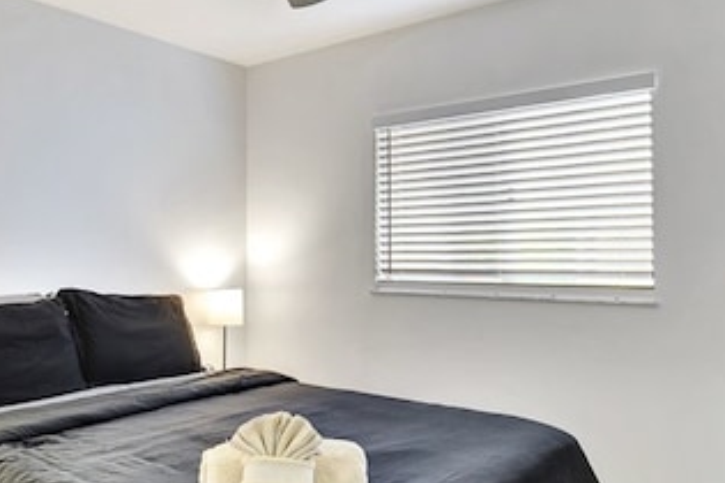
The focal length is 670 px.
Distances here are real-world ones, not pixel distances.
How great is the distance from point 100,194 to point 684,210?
2.81 meters

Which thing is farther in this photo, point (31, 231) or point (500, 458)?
point (31, 231)

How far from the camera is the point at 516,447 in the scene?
2.09 meters

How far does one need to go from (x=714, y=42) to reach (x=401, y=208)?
5.34ft

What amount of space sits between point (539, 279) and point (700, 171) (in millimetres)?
810

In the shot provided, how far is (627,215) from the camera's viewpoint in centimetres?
315

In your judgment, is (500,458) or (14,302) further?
(14,302)

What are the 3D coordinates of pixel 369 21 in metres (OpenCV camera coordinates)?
(0.02, -1.19, 3.74)

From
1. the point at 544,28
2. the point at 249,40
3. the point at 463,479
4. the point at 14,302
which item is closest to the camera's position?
the point at 463,479

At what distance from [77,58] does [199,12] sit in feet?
2.25

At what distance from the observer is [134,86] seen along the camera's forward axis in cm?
374

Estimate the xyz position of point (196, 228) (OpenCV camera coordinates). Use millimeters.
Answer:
(-1050, -77, 4124)

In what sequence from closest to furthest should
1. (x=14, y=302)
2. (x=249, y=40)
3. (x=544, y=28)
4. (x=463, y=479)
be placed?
(x=463, y=479), (x=14, y=302), (x=544, y=28), (x=249, y=40)

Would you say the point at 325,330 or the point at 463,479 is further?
the point at 325,330

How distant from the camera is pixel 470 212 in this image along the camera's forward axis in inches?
143

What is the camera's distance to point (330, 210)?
412 centimetres

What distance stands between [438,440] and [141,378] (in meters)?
1.52

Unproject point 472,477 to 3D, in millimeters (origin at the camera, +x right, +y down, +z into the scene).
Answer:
(281, 625, 1813)

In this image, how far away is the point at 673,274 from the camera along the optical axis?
3040mm

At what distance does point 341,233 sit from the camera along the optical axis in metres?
4.07

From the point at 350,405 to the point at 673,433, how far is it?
145 centimetres

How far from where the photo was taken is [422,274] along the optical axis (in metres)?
3.77

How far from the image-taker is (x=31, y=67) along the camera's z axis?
3.19 metres
